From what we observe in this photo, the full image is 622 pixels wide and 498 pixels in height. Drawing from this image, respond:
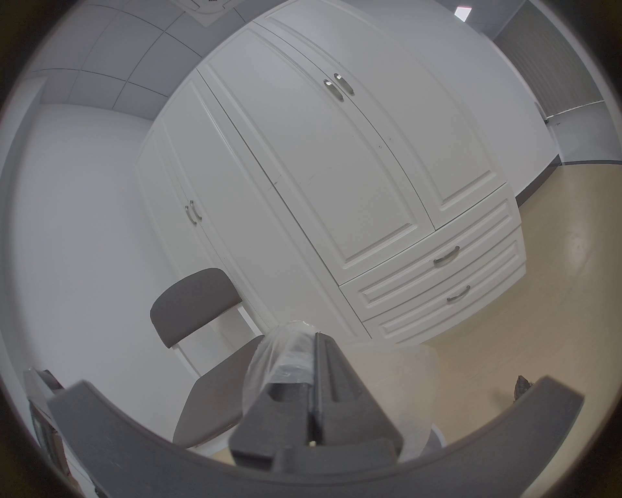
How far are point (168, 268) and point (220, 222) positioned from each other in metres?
0.515

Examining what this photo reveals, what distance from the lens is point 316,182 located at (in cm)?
54.1

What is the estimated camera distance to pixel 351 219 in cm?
54.6

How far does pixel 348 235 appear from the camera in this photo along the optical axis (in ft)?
1.840

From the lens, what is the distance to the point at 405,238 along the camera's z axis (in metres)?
0.521

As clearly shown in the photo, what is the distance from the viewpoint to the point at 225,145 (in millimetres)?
571

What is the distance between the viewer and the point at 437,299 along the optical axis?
54.0 cm

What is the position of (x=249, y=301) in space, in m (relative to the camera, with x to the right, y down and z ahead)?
(-0.281, 0.238, 0.721)

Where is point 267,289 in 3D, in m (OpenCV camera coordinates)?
(-0.184, 0.165, 0.682)

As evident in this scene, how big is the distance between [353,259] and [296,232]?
0.223 meters

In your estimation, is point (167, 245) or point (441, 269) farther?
point (167, 245)

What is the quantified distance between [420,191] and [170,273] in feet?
4.141

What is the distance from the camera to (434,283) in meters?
0.524

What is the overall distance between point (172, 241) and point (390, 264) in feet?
3.494

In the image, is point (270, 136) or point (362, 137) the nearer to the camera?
point (362, 137)

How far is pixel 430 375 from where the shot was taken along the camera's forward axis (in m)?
0.441

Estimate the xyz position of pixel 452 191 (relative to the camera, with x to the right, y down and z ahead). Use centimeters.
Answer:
(47.6, -19.7, 44.6)

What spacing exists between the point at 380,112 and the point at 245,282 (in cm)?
83.7

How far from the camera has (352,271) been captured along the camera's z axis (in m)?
0.587

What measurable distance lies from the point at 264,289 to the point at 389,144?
0.715 meters

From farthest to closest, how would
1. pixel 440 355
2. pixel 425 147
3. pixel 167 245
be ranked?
pixel 167 245
pixel 440 355
pixel 425 147

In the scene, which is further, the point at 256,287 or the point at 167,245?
the point at 167,245

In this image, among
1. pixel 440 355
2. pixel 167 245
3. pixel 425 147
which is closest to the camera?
pixel 425 147
